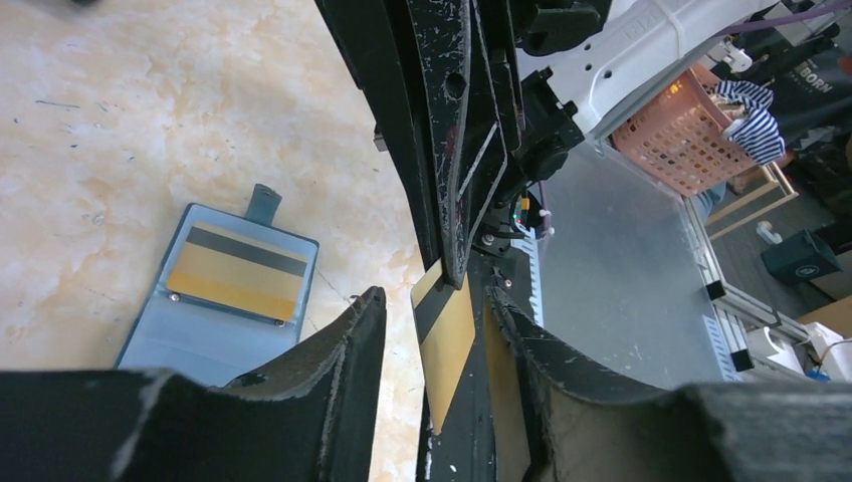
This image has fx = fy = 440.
### How far ahead of the fingertips, in the direction they point, is the open holder at [162, 346] (millimetres)?
Roughly 36 millimetres ahead of the tips.

### the tan card at [447, 346] less than 16 millimetres from the end effector fingertips
no

